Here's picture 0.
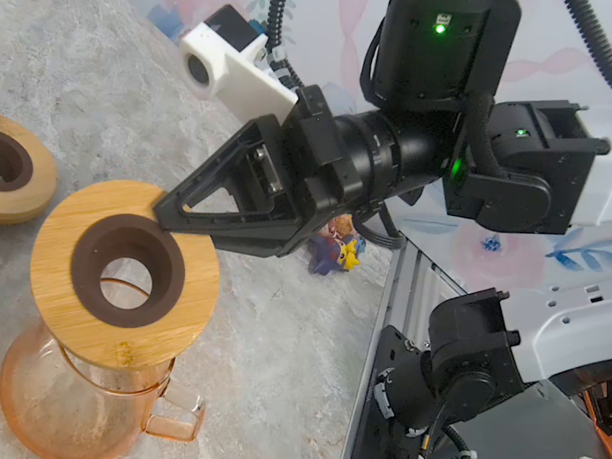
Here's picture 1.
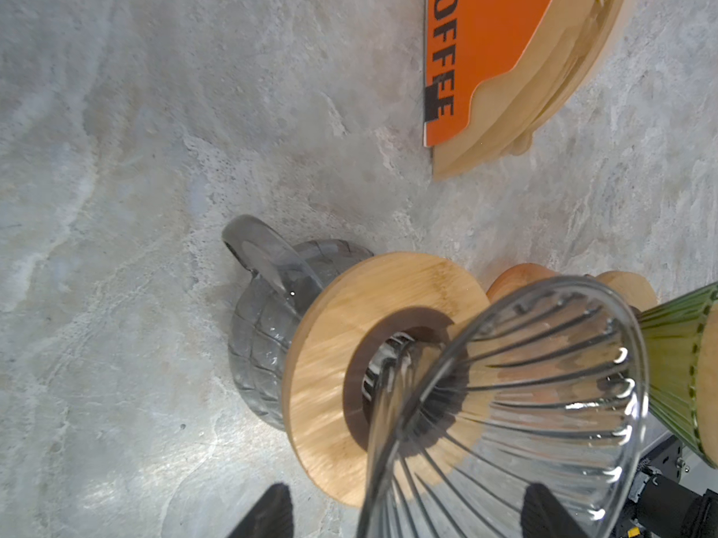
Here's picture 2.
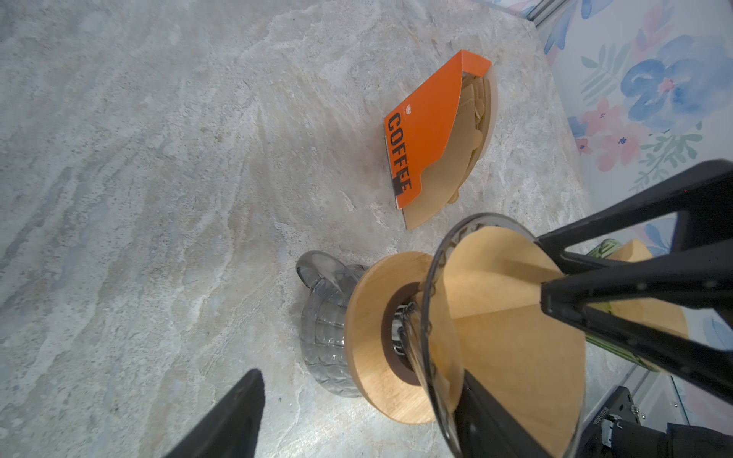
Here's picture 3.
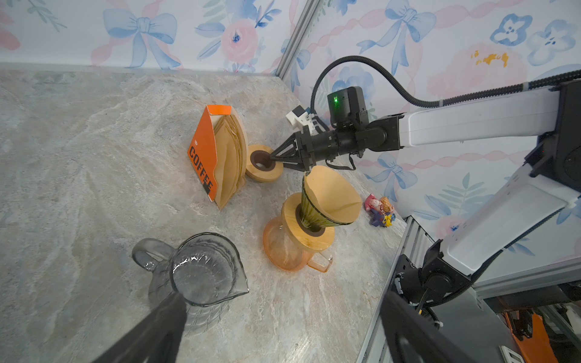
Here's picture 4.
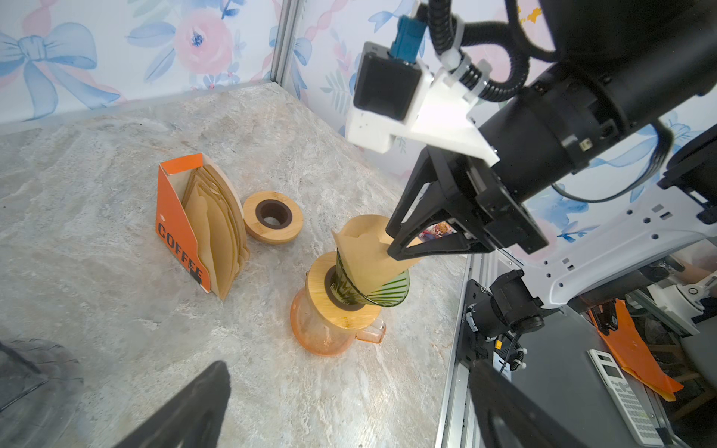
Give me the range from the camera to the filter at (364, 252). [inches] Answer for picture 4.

9.4 in.

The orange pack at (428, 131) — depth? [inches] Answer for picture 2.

10.5 in.

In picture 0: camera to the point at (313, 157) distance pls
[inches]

10.8 in.

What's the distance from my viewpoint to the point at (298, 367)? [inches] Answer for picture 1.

5.4 in.

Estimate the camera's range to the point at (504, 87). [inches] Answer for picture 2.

19.3 in.

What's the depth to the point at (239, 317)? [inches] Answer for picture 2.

8.7 in.

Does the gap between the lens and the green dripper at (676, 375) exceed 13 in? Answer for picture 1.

Nope.

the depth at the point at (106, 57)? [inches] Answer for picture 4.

16.7 in.

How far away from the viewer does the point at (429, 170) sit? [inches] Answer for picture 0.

13.7 in.

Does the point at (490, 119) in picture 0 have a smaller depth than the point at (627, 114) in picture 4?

Nope.

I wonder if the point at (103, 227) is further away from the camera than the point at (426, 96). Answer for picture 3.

Nope.

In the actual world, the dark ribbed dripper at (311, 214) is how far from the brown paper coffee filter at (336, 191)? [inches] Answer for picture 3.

2.6 in.

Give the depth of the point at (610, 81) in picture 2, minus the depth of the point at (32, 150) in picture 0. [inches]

6.8 in.

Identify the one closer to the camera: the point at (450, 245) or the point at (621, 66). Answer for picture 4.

The point at (621, 66).

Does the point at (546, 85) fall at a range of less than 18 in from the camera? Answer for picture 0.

Nope.

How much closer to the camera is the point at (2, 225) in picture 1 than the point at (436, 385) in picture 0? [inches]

10.9 in.

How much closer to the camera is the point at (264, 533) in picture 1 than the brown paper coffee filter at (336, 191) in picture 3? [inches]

10.0 in.

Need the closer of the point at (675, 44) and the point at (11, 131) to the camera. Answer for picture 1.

The point at (11, 131).

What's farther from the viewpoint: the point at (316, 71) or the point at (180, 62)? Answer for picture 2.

The point at (316, 71).

